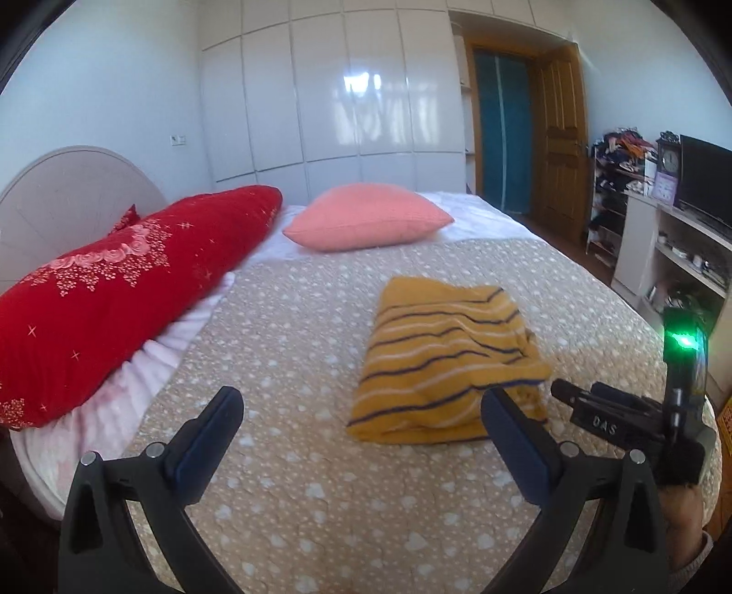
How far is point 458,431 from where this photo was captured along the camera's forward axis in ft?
0.791

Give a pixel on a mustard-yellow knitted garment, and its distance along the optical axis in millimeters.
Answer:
[439, 361], 248 millimeters

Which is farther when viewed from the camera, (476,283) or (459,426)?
(476,283)

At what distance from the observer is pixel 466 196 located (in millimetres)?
1312

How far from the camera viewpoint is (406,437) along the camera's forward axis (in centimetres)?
25.1

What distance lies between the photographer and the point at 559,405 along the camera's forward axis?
0.846ft

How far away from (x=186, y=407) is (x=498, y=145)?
3.516 meters

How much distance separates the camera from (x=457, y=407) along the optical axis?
22.4 cm

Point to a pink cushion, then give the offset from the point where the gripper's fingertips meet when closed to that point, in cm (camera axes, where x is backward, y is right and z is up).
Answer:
(366,214), offset (-53.5, 0.9, 25.8)

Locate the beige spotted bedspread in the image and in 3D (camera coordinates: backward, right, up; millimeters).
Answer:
[297,347], at (-416, -98, -63)

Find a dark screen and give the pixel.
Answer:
[704, 178]

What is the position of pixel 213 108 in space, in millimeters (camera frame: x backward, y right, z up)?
(-1701, -1271, 1690)

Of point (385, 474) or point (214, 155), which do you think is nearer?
point (385, 474)

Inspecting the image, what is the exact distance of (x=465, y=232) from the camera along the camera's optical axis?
0.808 metres

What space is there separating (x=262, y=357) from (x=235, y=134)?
2291mm

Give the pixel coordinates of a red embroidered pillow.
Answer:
(114, 283)

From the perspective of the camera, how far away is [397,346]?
298 millimetres

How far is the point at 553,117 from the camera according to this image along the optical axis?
189.7cm

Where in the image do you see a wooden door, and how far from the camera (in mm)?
(562,137), 1873 mm

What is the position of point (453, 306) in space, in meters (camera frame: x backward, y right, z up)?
(-0.333, 0.112, 0.000)

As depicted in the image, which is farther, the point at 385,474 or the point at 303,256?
the point at 303,256

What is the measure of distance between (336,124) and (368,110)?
0.894ft

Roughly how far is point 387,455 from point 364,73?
7.757 feet
